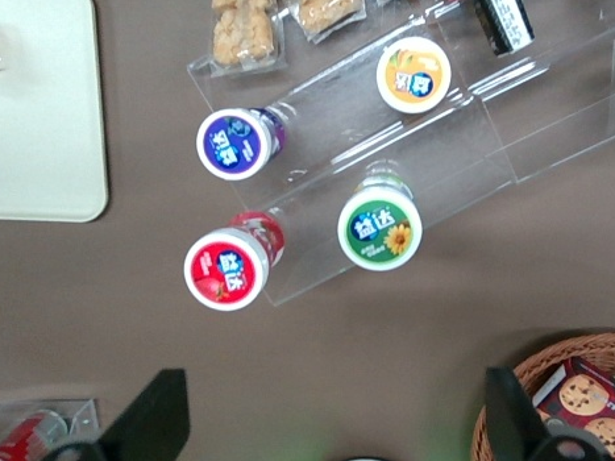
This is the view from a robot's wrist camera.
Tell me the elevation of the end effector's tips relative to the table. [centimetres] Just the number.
41.3

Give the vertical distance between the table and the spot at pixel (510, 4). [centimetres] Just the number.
14.6

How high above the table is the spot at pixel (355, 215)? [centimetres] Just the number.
23.2

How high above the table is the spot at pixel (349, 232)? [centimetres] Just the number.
23.2

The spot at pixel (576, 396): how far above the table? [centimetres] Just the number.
8.4

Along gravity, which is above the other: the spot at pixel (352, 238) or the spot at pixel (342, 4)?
spot at pixel (352, 238)

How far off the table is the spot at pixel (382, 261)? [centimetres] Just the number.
23.2

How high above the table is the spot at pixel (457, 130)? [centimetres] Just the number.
0.0

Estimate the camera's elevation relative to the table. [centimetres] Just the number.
55.5

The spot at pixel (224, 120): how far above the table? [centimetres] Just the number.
17.2

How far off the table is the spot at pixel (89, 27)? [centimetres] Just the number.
0.0

